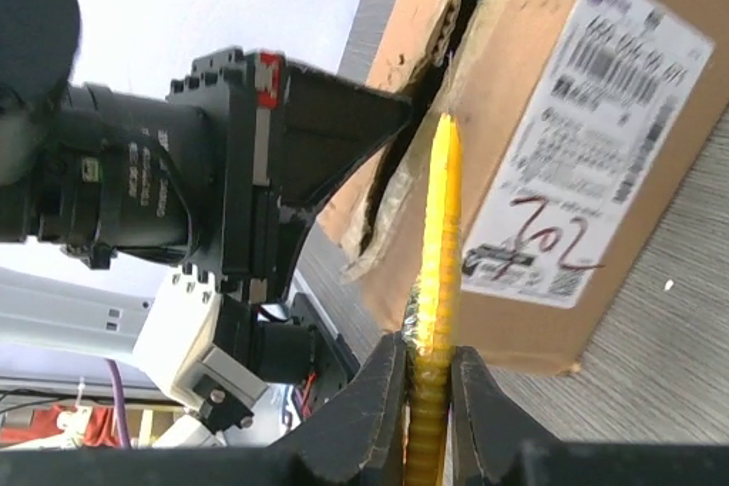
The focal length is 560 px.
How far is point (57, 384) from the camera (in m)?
0.763
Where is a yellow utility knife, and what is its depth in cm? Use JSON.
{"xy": [439, 230], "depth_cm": 13.3}
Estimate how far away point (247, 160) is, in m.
0.201
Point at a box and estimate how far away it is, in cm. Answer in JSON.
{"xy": [624, 30], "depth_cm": 20.2}
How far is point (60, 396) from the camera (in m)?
0.763
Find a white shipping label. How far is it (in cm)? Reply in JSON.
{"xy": [588, 144], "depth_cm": 22.1}
